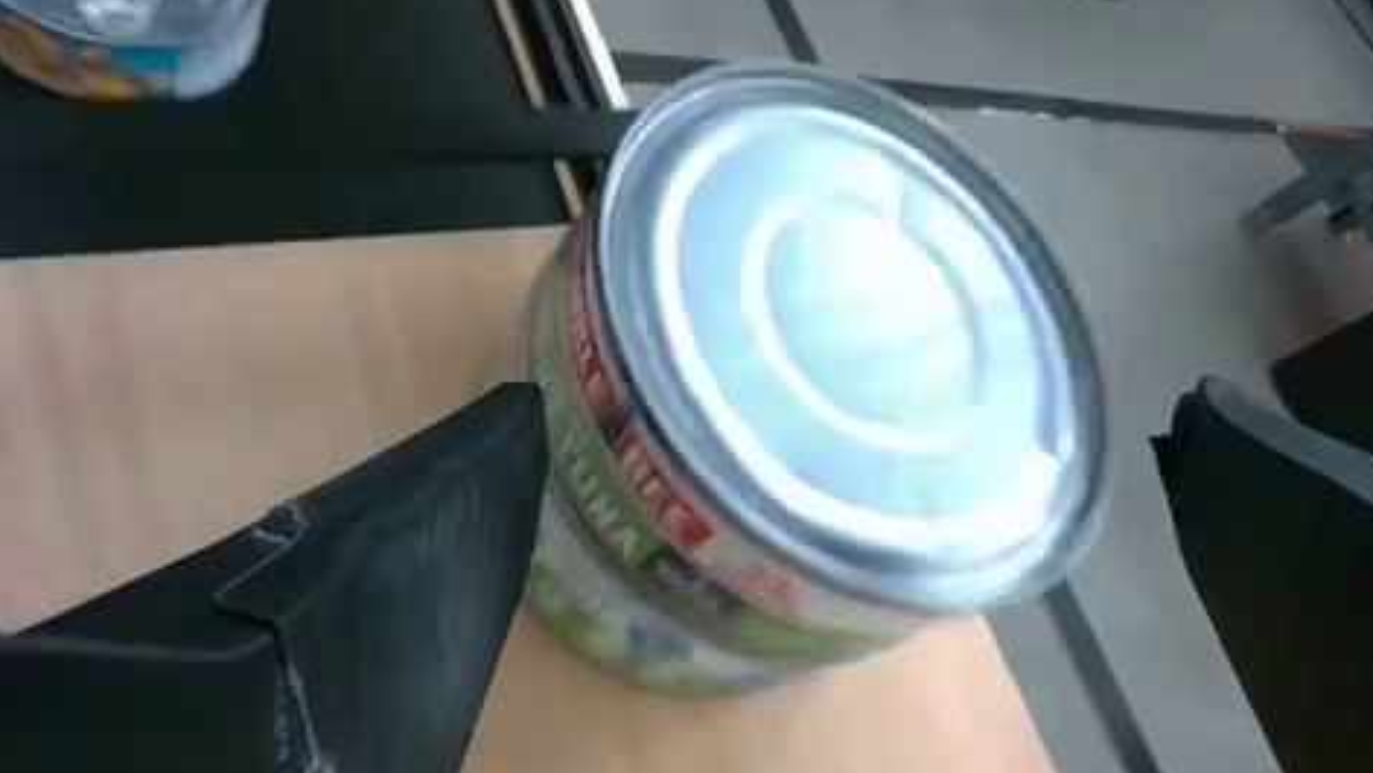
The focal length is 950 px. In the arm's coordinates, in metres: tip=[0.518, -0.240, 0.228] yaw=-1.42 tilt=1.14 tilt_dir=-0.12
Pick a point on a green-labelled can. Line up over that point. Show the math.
Green-labelled can: pixel (832, 377)
Where the gripper would land: (840, 459)
Error right in the image ≈ -0.001 m
Error up in the image ≈ 0.011 m
Image right, in the arm's axes = (cos(yaw), sin(yaw)) = (cos(-1.42), sin(-1.42)) = (0.150, -0.989)
Image up, in the arm's axes = (-sin(yaw), cos(yaw)) = (0.989, 0.150)
Move = error right · image right + error up · image up = -0.001 · (0.150, -0.989) + 0.011 · (0.989, 0.150) = (0.011, 0.003) m
Target = tip + move = (0.518, -0.240) + (0.011, 0.003) = (0.529, -0.237) m
Distance to move = √(0.011² + 0.003²) = 0.011 m
Already lined up (within 0.02 m)? 0.011 < 0.02, so yes
